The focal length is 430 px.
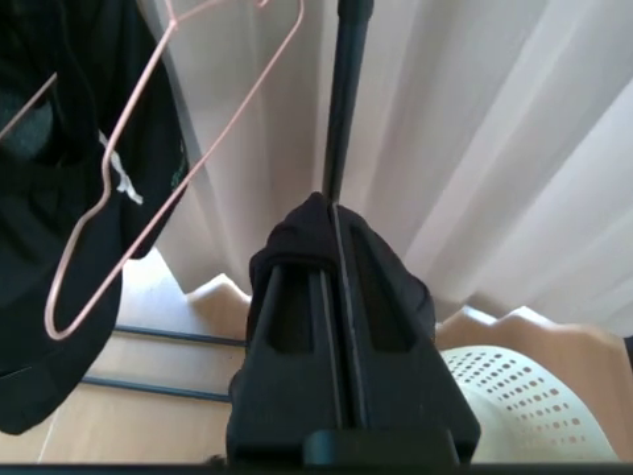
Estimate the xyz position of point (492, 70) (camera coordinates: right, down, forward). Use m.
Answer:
(0.237, -0.226, 0.587)

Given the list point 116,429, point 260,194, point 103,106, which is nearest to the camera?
point 103,106

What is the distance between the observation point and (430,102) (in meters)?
0.626

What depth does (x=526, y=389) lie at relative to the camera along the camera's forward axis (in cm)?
106.8

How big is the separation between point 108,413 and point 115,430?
0.052 meters

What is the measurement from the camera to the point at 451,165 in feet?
2.539

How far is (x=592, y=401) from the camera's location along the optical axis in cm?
126.3

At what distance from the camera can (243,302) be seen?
1335 mm

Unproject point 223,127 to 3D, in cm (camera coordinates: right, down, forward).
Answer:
(-15.5, -18.3, 69.7)

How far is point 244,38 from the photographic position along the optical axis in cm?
53.9

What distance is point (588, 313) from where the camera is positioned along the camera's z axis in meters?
1.381

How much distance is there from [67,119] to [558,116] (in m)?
0.676

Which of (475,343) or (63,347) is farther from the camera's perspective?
(475,343)

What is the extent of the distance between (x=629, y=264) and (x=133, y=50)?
1181mm

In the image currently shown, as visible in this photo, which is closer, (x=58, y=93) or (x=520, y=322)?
(x=58, y=93)

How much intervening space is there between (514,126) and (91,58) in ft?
1.976

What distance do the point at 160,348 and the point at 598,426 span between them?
3.629 feet

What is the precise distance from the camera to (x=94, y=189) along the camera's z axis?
56.5 cm

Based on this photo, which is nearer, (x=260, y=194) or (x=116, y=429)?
(x=260, y=194)

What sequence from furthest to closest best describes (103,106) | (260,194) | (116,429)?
(116,429), (260,194), (103,106)

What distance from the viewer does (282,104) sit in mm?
638

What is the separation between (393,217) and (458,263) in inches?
11.73

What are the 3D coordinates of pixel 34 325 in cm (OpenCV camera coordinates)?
(-36.8, 11.4, 52.9)
